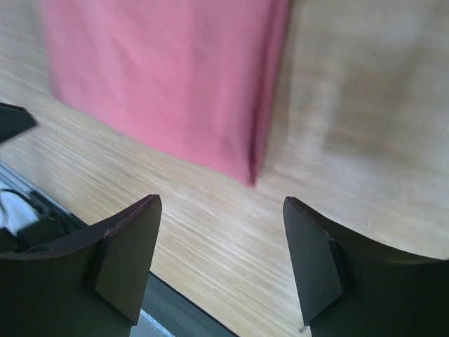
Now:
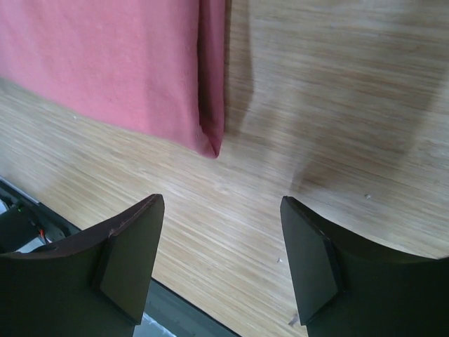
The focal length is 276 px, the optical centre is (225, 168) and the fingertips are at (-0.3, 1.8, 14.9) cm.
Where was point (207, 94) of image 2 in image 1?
[254, 140]
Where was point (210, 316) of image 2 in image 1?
[223, 326]
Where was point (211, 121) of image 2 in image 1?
[252, 159]
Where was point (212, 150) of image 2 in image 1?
[251, 181]
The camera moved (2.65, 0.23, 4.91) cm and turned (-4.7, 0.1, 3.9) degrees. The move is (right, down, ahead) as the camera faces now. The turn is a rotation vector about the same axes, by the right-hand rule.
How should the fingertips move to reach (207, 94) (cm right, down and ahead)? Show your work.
Match in image 1: (254, 140)
Lens distortion: small
Without the rotation = (254, 140) rotated by (4.7, -0.1, -3.9) degrees = (251, 115)
Parallax in x = 251 − 207 = 44 px
Pixels from centre = 251 − 225 = 26 px
Depth = (focal length × move right − pixels from centre × move ahead) / parallax = (276 × 2.65 − 26 × 4.91) / 44 = (731.4 − 127.66) / 44 = 603.74 / 44 = 13.7 cm
Right of the camera = (x − centre x) × depth / focal length = (207 − 225) × 13.7 / 276 = -0.9 cm
Down from the camera = (y − centre y) × depth / focal length = (94 − 168) × 13.7 / 276 = -3.7 cm
From the fingertips = (right, down, depth) − fingertips = (-0.9, -3.7, 13.7) − (-0.3, 1.8, 14.9) = (-0.6, -5.5, -1.2) cm
Between the fingers? no
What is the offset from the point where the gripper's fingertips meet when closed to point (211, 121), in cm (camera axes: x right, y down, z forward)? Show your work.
Match in image 1: (252, 159)
Lens distortion: small
Without the rotation = (252, 159) rotated by (4.7, -0.1, -3.9) degrees = (250, 134)
Parallax in x = 250 − 211 = 39 px
Pixels from centre = 250 − 225 = 25 px
Depth = (focal length × move right − pixels from centre × move ahead) / parallax = (276 × 2.65 − 25 × 4.91) / 39 = (731.4 − 122.75) / 39 = 608.65 / 39 = 15.6 cm
Right of the camera = (x − centre x) × depth / focal length = (211 − 225) × 15.6 / 276 = -0.8 cm
Down from the camera = (y − centre y) × depth / focal length = (121 − 168) × 15.6 / 276 = -2.7 cm
From the fingertips = (right, down, depth) − fingertips = (-0.8, -2.7, 15.6) − (-0.3, 1.8, 14.9) = (-0.5, -4.5, 0.7) cm
Between the fingers? no
